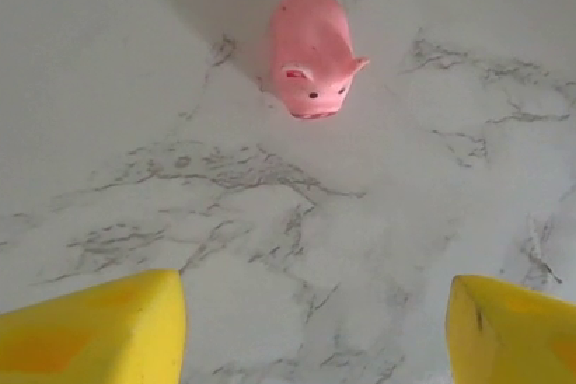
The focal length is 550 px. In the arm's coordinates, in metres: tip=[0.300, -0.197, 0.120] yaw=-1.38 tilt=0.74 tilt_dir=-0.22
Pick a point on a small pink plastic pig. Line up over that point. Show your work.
Small pink plastic pig: pixel (317, 66)
Spot straight below the gripper: (214, 256)
Offset right in the image ≈ 0.029 m
Offset up in the image ≈ 0.067 m
Image right, in the arm's axes = (cos(yaw), sin(yaw)) = (cos(-1.38), sin(-1.38)) = (0.190, -0.982)
Image up, in the arm's axes = (-sin(yaw), cos(yaw)) = (0.982, 0.190)
Move = offset right × image right + offset up × image up = 0.029 × (0.190, -0.982) + 0.067 × (0.982, 0.190) = (0.071, -0.016) m
New position = tip + move = (0.300, -0.197) + (0.071, -0.016) = (0.371, -0.213) m
Length of the move = √(0.071² + (-0.016)²) = 0.073 m
Lined up before moving (within 0.02 m)? 0.073 ≥ 0.02, so no
